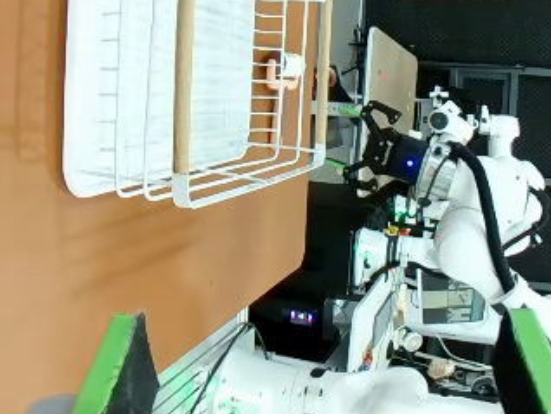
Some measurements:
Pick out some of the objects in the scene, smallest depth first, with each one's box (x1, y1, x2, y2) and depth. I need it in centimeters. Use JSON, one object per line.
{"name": "white table", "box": [353, 28, 418, 161], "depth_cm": 250.5}
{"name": "white table", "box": [345, 270, 400, 372], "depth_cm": 252.5}

